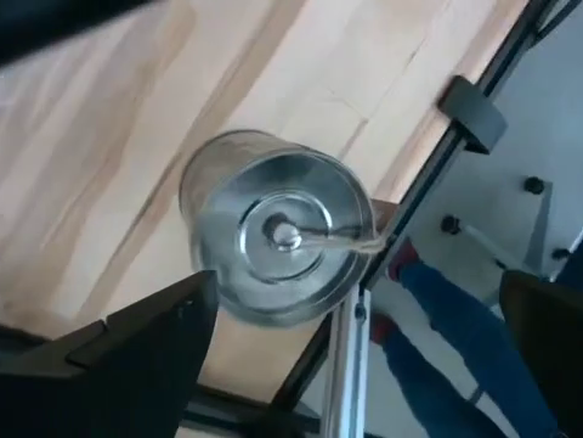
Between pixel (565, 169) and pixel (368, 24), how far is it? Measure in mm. approx. 1531 mm
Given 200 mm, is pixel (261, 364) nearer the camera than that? no
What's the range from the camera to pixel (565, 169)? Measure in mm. approx. 1402 mm
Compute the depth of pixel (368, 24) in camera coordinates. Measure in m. approx. 0.240 m
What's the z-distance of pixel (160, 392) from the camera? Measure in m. approx. 0.080 m
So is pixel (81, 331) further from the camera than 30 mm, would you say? yes
